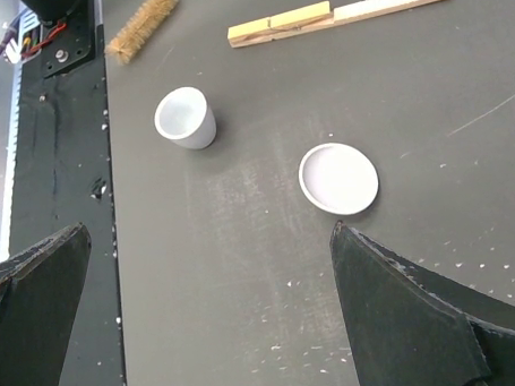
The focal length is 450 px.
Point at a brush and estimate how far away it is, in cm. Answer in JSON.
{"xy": [161, 2], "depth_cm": 44.6}
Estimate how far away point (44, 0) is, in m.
0.487
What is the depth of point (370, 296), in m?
0.112
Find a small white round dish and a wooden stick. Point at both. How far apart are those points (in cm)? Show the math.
Small white round dish: pixel (337, 178), depth ≈ 30.1 cm
Wooden stick: pixel (302, 20), depth ≈ 35.9 cm
Gap across the image ≈ 12.8 cm
Depth gap = 35.9 - 30.1 = 5.8 cm
Total distance = √(gap across the image² + depth gap²) = √(12.8² + 5.8²) = 14.1 cm
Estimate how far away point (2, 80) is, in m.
0.533
